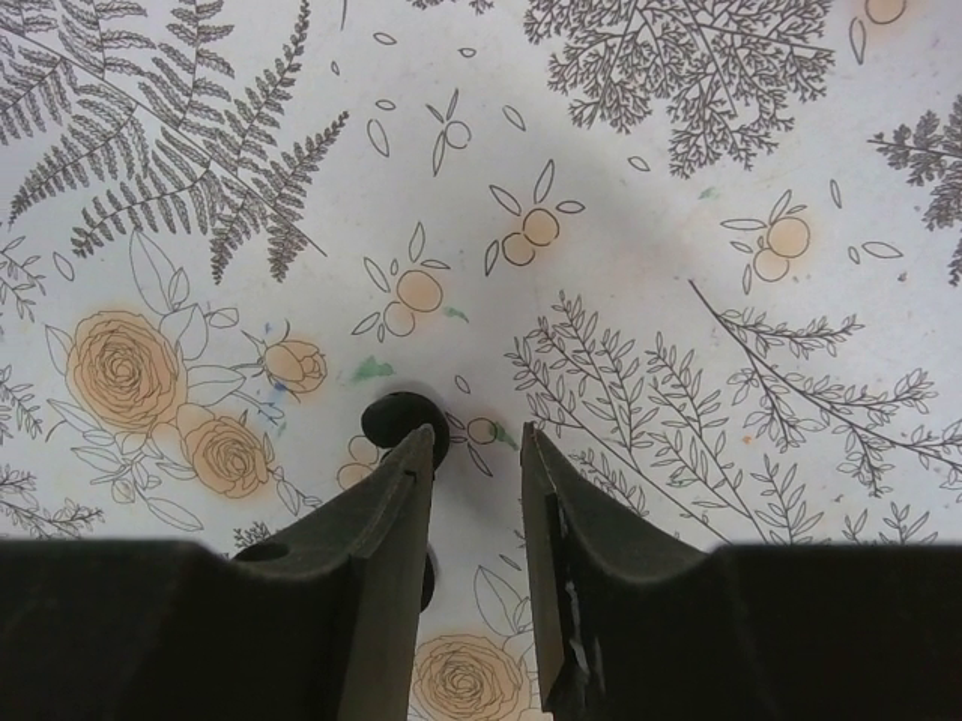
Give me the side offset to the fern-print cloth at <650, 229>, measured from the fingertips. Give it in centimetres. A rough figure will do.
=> right by 4 centimetres
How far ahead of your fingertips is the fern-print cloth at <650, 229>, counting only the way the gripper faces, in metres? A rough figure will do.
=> 0.04 metres
